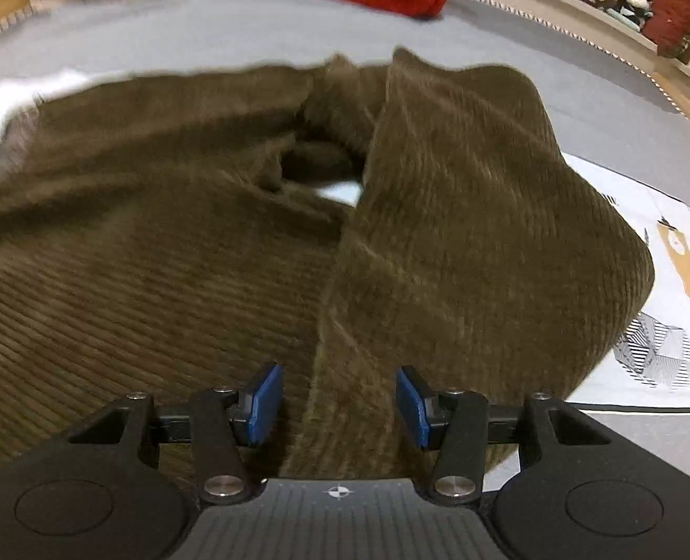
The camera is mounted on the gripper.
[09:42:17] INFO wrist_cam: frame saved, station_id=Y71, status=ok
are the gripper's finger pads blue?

Yes, the inner pads on both fingers are blue.

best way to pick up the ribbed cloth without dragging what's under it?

Pinch a raised fold of the cloth and lift it straight up so the layer underneath stays put.

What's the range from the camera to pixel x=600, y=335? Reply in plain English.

About 0.169 meters.

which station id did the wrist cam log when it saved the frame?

The logged station id is Y71.

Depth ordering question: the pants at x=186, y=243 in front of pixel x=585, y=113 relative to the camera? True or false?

True.

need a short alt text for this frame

A robot gripper faces a rumpled brown corduroy-like garment lying on a white printed sheet.

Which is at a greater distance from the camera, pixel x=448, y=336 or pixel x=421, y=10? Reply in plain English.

Farther: pixel x=421, y=10

